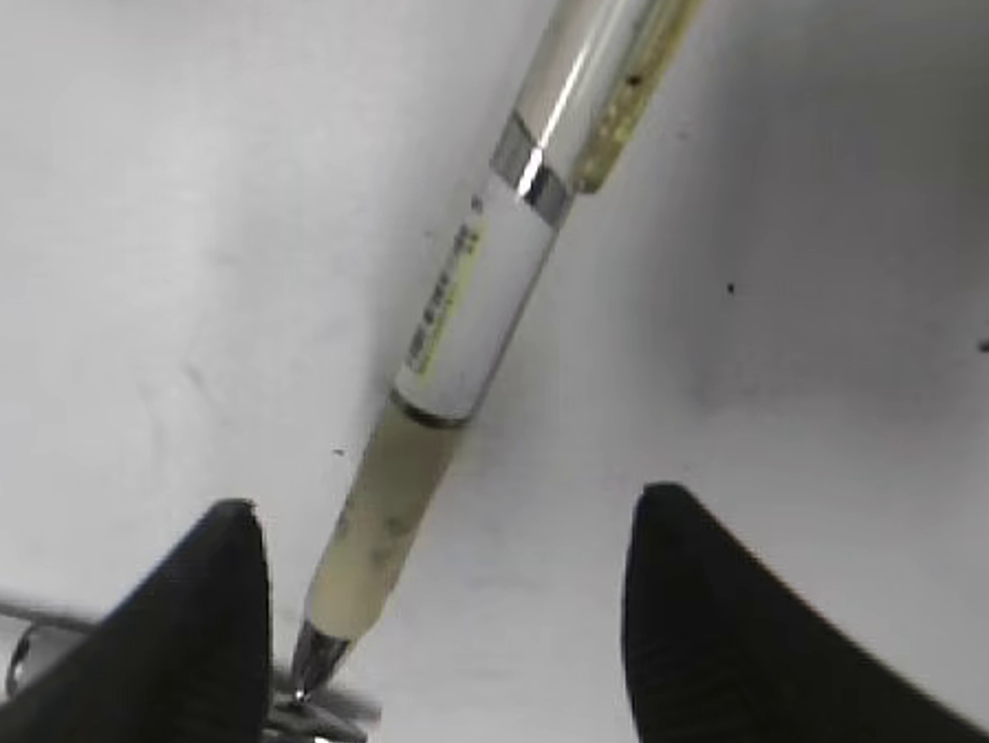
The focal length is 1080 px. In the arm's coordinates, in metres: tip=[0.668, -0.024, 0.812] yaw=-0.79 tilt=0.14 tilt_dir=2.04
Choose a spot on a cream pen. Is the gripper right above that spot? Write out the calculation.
Cream pen: at (520, 278)
Going straight down, the gripper lands at: (476, 437)
Error right in the picture ≈ 0.006 m
Error up in the picture ≈ 0.023 m
Picture right, in the arm's axes = (cos(yaw), sin(yaw)) = (cos(-0.79), sin(-0.79)) = (0.704, -0.710)
Picture up, in the arm's axes = (-sin(yaw), cos(yaw)) = (0.710, 0.704)
Move = error right · picture right + error up · picture up = 0.006 · (0.704, -0.710) + 0.023 · (0.710, 0.704) = (0.021, 0.012) m
New position = tip + move = (0.668, -0.024) + (0.021, 0.012) = (0.689, -0.012) m
Distance to move = √(0.021² + 0.012²) = 0.024 m
Lined up (within 0.02 m)? 0.024 ≥ 0.02, so no
